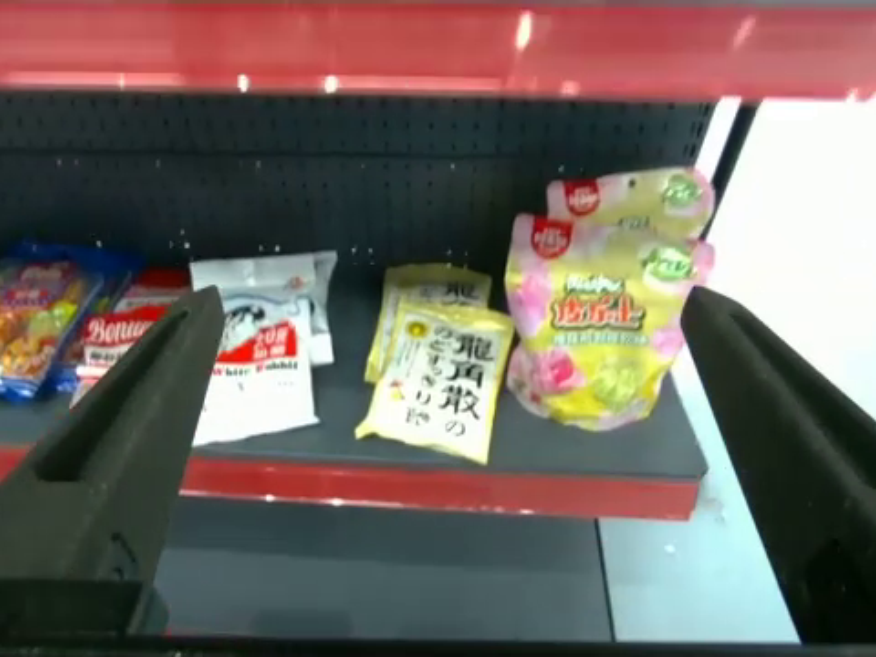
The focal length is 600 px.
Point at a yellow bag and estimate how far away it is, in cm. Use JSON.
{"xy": [435, 393], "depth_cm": 61.8}
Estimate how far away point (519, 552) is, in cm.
95.2
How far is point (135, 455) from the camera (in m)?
0.086
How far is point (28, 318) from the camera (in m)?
0.698
